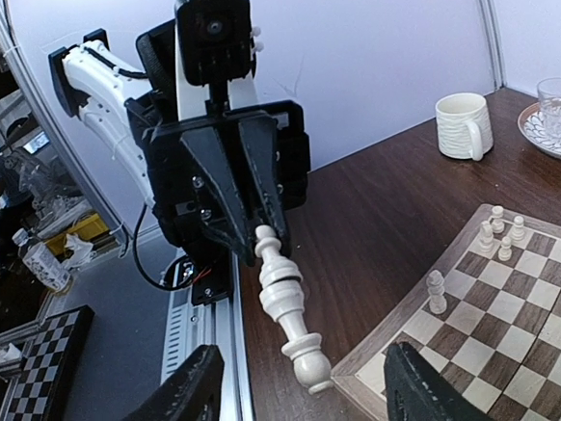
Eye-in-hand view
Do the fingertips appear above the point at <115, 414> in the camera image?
yes
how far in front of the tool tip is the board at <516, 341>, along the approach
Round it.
around 4 inches
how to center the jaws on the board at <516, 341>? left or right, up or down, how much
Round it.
8 inches right, 5 inches down
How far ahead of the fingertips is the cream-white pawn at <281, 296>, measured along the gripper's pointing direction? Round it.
around 1 inch
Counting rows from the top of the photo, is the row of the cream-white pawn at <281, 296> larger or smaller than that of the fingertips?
smaller
